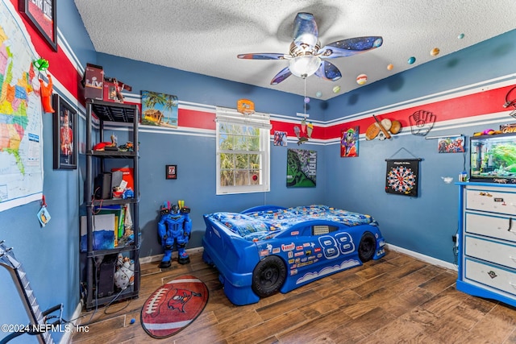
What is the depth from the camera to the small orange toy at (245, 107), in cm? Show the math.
Edges: (236, 106), (254, 106)
True size across the line of sight ≈ 31.6 cm
Size in the image = 254 − 236 = 18 px
Focal length ≈ 210 px
Distance from the camera = focal length × true size ÷ size in the image = 210 × 31.6 ÷ 18 = 368.7 cm
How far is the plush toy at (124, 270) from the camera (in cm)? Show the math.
Edges: (121, 254), (120, 290)
True size across the line of sight ≈ 35.4 cm
Size in the image = √((121 − 120)² + (290 − 254)²) = 36 px
Distance from the camera = focal length × true size ÷ size in the image = 210 × 35.4 ÷ 36 = 206.5 cm
